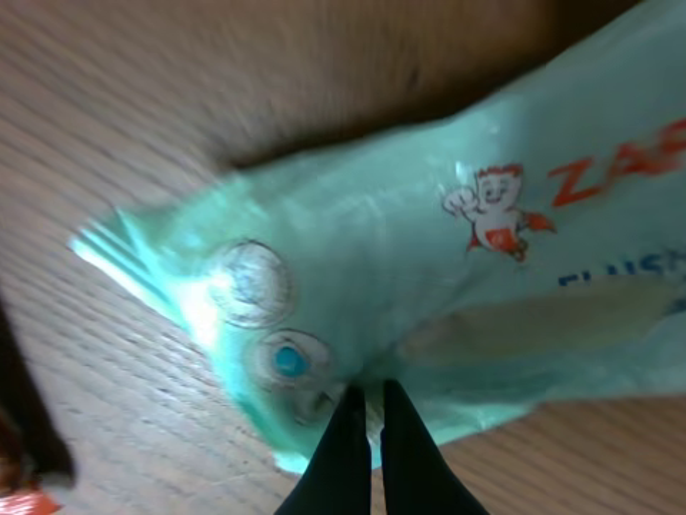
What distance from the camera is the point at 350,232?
3.80 inches

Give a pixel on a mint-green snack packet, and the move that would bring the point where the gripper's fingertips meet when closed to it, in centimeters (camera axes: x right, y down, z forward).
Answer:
[479,272], offset (2.6, -3.1, 0.3)

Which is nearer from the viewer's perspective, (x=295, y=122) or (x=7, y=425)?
(x=295, y=122)

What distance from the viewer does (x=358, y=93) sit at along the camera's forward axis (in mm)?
91

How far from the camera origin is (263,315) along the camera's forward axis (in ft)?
0.338

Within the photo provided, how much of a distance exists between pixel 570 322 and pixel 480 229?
0.030 meters

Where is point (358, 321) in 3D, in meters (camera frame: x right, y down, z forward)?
(0.003, 0.014, 0.102)

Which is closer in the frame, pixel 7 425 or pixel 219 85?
pixel 219 85

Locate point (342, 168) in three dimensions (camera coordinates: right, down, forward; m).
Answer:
(0.000, -0.018, 0.093)

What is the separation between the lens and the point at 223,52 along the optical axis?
8.9 cm

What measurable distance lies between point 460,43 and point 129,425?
0.384ft

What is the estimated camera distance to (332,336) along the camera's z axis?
104 millimetres

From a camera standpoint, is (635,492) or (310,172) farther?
(635,492)

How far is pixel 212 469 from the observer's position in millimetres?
122

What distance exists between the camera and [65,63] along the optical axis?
0.299 feet

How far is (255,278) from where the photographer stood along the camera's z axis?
100 millimetres

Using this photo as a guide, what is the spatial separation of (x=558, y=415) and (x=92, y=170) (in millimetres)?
120
